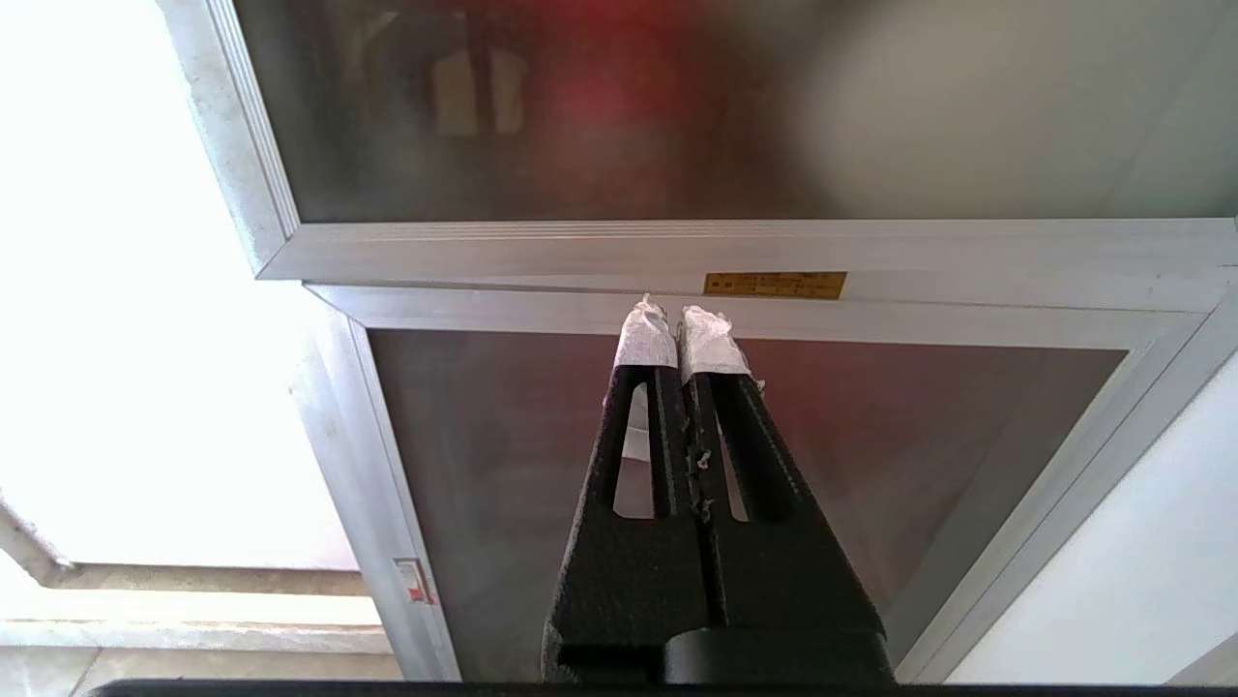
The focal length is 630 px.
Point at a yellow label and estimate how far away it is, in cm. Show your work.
Location: (776, 284)
Edge pixels: (703, 287), (843, 285)
Span in pixels = √((843 − 703)² + (287 − 285)²) = 140 px
True span ≈ 8.8 cm
Distance = focal length × true span ÷ span in pixels = 630 × 8.8 ÷ 140 = 39.6 cm
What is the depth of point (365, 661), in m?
1.071
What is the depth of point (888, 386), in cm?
44.4
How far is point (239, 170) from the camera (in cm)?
34.7
